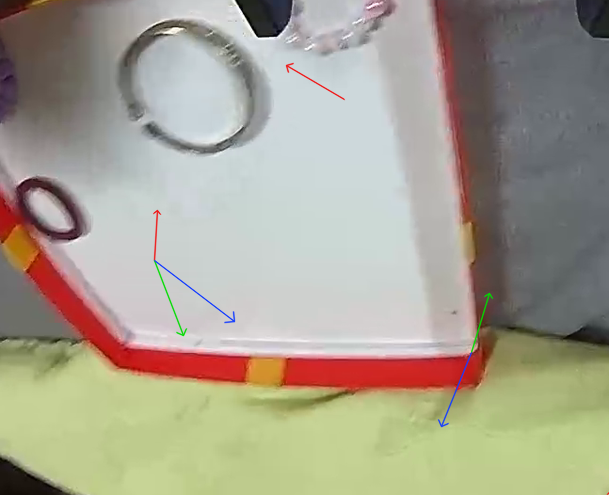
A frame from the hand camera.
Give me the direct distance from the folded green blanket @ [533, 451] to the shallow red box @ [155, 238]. 24.1 centimeters
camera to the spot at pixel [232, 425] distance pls 40.7 centimeters
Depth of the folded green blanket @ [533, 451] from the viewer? 29.0 centimeters
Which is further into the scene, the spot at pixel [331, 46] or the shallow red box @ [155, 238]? the shallow red box @ [155, 238]
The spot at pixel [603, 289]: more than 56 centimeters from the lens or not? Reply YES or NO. NO
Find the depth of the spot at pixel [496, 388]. 31.2 centimeters
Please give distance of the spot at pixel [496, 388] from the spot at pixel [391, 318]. 7.4 centimeters
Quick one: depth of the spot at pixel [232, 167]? 26.9 centimeters
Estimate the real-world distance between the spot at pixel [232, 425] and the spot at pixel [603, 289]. 27.0 centimeters
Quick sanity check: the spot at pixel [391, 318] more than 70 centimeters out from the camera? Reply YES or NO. NO
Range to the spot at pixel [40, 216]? 33.5 centimeters
